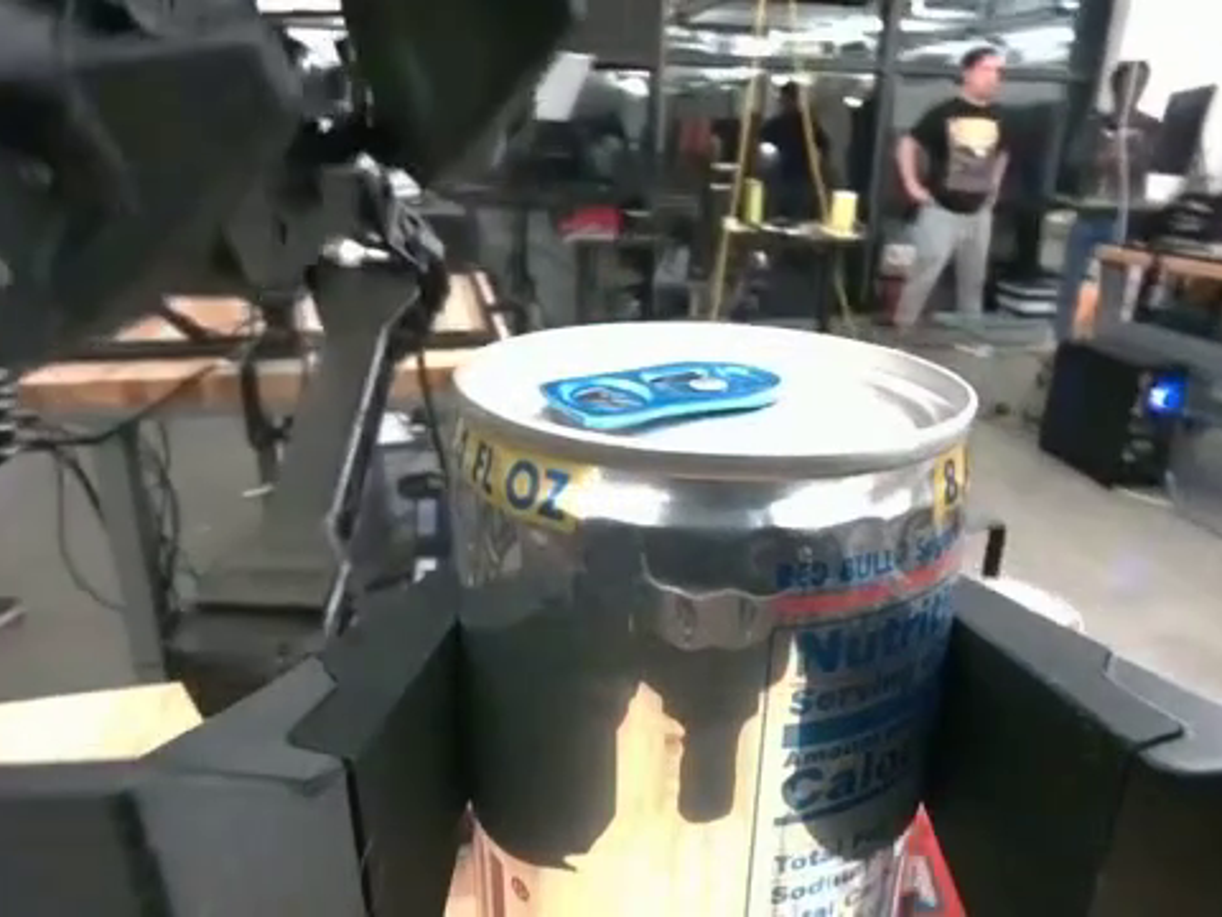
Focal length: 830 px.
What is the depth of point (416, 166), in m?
0.199
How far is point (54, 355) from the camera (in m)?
0.149
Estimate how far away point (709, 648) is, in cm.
6.7
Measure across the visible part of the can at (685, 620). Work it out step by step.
Physical size ≈ 4.6 cm
Endpoints: (462, 620), (948, 620)
Size in the image = 948 - 462 = 486 px
